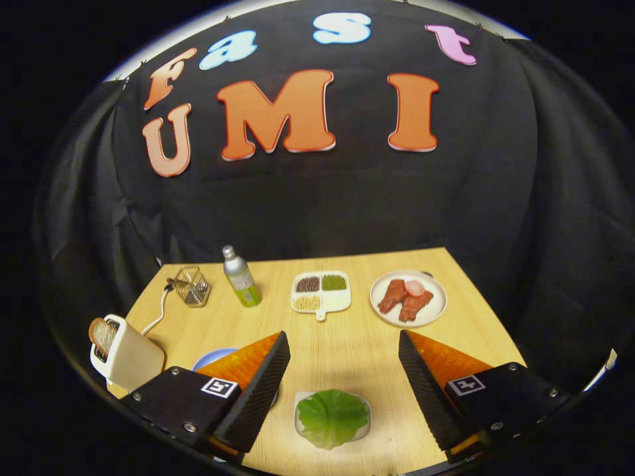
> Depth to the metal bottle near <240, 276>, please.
approximately 50.4 cm
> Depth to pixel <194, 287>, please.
approximately 53.9 cm
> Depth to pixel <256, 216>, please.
approximately 71.4 cm
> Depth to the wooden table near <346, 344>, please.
approximately 41.2 cm
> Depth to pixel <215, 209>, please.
approximately 72.4 cm
